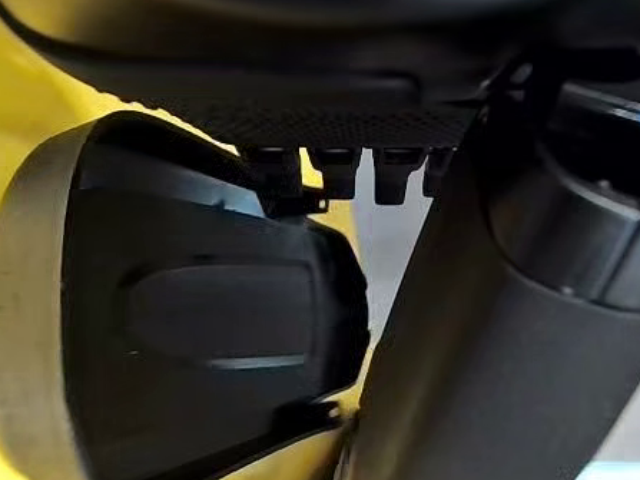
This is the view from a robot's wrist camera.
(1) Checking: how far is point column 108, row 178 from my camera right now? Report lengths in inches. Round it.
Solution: about 5 in
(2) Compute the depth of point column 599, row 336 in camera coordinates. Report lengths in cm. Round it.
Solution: about 4 cm
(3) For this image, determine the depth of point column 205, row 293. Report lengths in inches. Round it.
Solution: about 6 in
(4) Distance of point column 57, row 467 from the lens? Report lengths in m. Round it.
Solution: about 0.12 m
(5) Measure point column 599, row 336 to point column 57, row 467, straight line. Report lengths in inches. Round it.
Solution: about 5 in
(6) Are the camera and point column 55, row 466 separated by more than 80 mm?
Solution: yes
